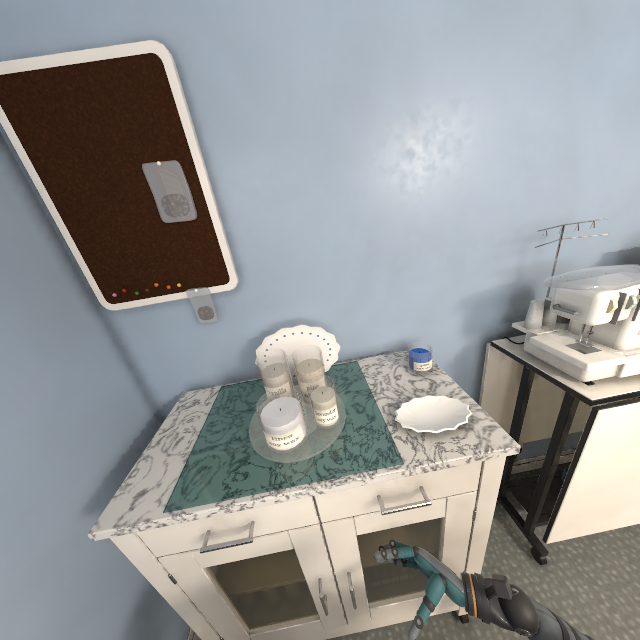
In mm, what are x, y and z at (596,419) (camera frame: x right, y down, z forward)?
(682, 246, 576)

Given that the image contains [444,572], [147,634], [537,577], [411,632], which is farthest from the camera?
[537,577]

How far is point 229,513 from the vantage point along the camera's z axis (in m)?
0.490

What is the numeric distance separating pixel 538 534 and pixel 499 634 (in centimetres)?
42.4

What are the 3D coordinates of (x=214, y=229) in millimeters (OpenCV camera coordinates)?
(-302, -259, 667)

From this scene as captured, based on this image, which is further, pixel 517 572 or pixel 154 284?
pixel 517 572

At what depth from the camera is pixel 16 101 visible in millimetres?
530

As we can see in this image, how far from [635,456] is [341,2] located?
1.390 m

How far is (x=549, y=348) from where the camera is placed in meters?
0.664

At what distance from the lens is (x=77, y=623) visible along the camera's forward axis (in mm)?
536

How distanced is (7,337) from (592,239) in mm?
1680

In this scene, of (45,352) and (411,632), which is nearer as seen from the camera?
(411,632)

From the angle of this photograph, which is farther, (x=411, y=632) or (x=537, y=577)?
(x=537, y=577)

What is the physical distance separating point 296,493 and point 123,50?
102.5 centimetres

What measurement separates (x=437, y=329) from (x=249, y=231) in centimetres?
74.5

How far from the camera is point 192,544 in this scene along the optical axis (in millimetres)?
518

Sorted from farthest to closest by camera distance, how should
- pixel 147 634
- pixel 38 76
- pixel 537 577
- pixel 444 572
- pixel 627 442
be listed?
pixel 537 577, pixel 147 634, pixel 627 442, pixel 38 76, pixel 444 572

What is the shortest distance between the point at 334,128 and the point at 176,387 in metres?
0.985

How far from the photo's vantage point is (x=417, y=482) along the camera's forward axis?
51.2 cm

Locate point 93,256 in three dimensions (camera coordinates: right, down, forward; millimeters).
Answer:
(-643, -180, 662)

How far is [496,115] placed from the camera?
2.118ft

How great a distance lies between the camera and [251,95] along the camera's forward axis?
22.85 inches

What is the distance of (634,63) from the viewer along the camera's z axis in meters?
0.631
